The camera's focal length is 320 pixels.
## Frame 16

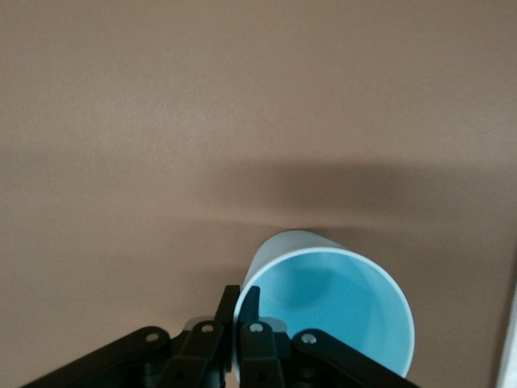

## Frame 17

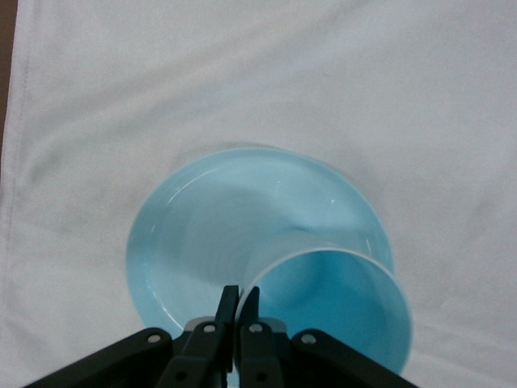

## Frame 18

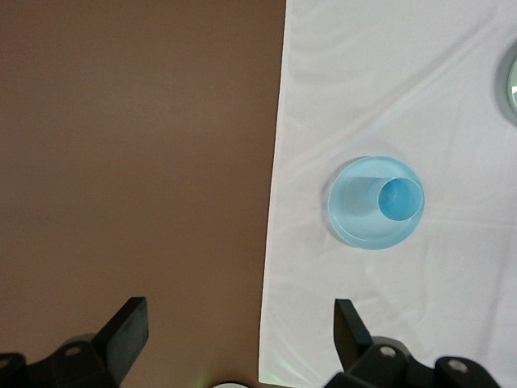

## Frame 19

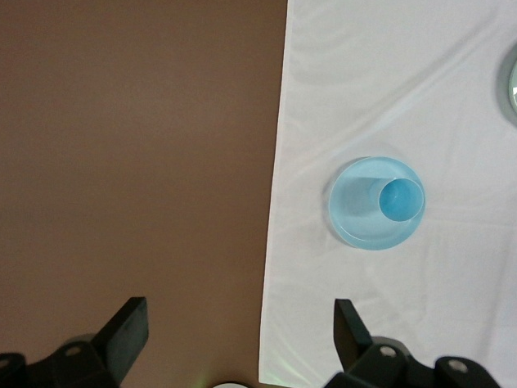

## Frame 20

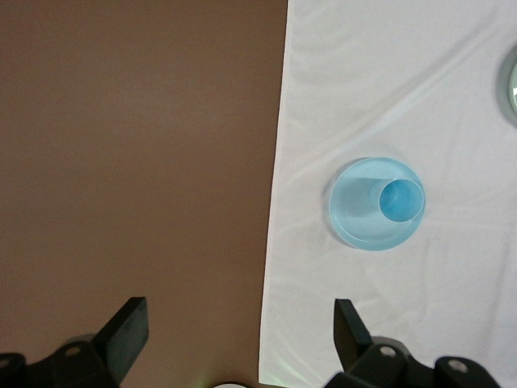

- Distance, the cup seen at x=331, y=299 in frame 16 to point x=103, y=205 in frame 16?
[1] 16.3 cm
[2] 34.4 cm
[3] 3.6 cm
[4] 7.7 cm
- 1
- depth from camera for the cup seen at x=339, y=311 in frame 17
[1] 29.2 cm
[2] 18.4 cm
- 2
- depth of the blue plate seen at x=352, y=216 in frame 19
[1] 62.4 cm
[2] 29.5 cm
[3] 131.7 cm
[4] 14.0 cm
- 1
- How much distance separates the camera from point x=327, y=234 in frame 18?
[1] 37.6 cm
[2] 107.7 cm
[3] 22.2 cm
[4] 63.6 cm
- 4
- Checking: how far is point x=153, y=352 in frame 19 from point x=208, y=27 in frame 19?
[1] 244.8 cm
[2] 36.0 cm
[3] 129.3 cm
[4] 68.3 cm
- 4
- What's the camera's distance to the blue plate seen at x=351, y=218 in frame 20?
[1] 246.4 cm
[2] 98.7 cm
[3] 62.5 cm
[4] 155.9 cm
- 3
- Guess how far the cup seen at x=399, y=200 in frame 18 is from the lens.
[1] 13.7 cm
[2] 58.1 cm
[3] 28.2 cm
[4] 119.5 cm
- 2
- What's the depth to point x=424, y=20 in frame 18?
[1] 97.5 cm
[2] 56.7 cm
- 2
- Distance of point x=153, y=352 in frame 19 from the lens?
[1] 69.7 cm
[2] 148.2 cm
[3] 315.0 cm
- 1
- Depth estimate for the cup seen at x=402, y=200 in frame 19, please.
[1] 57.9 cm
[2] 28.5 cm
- 1
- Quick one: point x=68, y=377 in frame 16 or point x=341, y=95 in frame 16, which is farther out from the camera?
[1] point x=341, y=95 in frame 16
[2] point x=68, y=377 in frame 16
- 1
